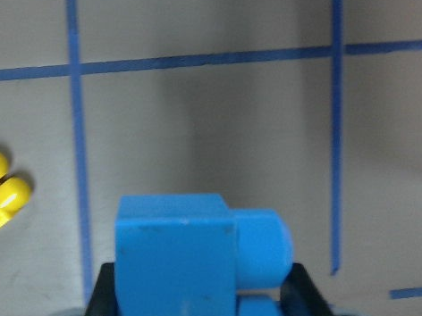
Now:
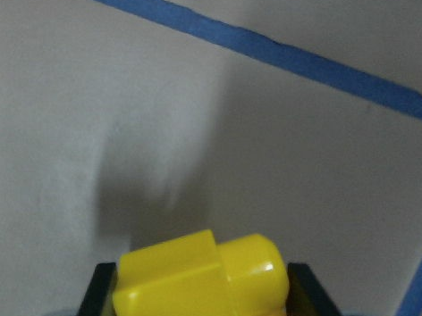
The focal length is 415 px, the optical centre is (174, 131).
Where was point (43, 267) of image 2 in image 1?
out of view
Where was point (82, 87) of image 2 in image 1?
out of view
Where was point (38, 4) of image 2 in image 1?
out of view
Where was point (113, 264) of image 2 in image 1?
on the gripper
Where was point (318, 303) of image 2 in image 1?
on the gripper
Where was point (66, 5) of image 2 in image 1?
out of view
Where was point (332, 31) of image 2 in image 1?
out of view
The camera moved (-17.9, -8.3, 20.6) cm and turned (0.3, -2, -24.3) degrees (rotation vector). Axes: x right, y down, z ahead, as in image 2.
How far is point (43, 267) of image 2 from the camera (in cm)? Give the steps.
Same point in image 1: out of view, so can't triangulate
Depth ≈ 18.4 cm
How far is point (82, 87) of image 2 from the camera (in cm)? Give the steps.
Same point in image 1: out of view, so can't triangulate
Depth ≈ 17.5 cm
